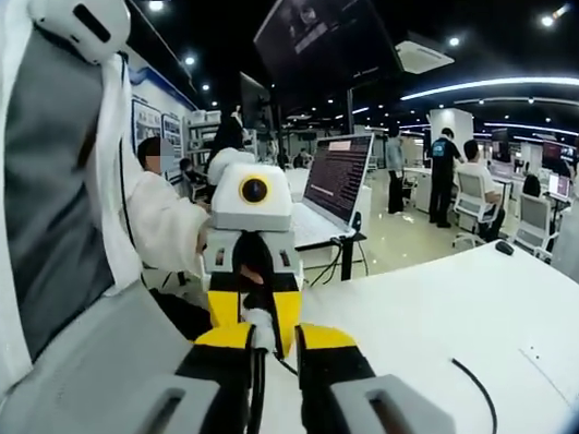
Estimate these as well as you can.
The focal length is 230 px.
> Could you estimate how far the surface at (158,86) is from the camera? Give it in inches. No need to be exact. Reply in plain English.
From the viewpoint of this photo, the surface at (158,86) is 109 in away.
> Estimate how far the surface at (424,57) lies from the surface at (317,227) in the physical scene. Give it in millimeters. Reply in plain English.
Straight-line distance, the surface at (317,227) to the surface at (424,57): 3396 mm.
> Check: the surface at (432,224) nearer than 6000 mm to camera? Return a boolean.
True
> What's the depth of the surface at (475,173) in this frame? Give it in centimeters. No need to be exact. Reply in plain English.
The camera sees the surface at (475,173) at a depth of 193 cm.
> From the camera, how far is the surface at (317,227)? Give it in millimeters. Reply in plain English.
The estimated depth of the surface at (317,227) from the camera is 599 mm.
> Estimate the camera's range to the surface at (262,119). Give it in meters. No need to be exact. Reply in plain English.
The distance between the lens and the surface at (262,119) is 1.50 m.
